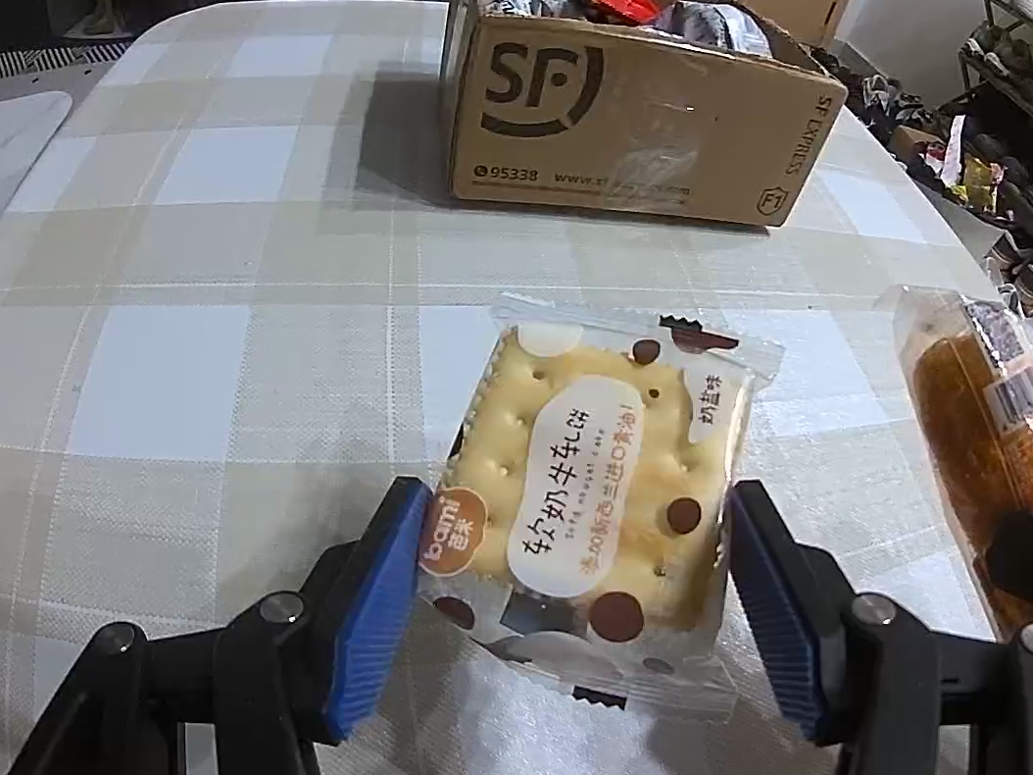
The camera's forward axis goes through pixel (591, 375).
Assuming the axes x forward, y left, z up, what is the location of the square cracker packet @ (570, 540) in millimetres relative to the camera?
104, 2, -36

